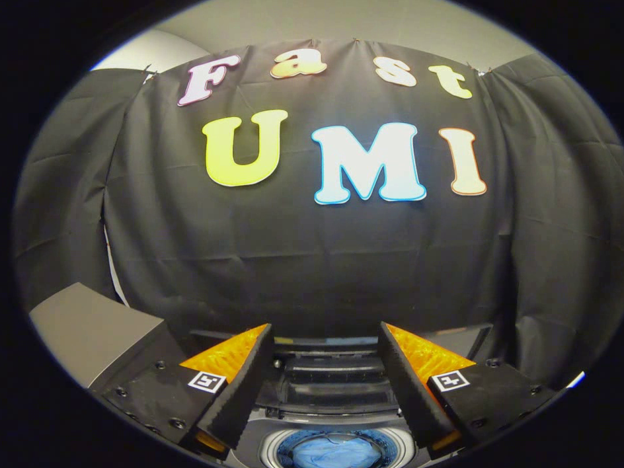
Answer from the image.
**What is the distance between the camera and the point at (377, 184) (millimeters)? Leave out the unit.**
632

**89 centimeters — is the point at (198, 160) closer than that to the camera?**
Yes

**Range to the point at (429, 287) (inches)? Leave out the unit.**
25.7

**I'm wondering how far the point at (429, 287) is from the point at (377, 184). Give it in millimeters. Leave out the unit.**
444

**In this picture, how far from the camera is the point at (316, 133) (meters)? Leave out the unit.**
0.640

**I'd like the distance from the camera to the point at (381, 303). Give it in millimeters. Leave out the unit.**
677

